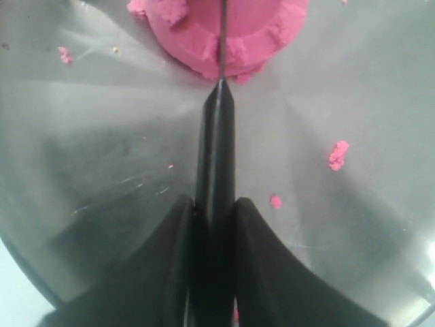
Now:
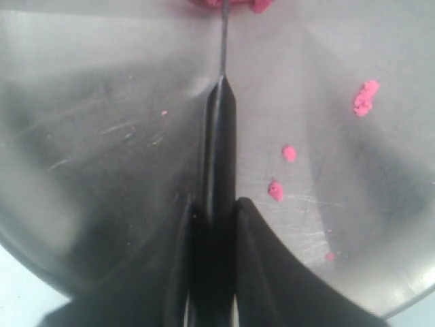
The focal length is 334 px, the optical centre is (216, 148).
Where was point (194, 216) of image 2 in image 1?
on the gripper
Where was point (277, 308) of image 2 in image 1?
on the gripper
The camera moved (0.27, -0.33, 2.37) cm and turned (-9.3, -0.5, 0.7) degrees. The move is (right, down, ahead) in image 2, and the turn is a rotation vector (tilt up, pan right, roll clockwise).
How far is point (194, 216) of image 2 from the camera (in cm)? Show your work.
Same point in image 1: it moves with the camera, so can't triangulate
Estimated depth ≈ 11.0 cm
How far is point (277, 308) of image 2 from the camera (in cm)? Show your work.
Same point in image 1: it moves with the camera, so can't triangulate
Estimated depth ≈ 6.2 cm
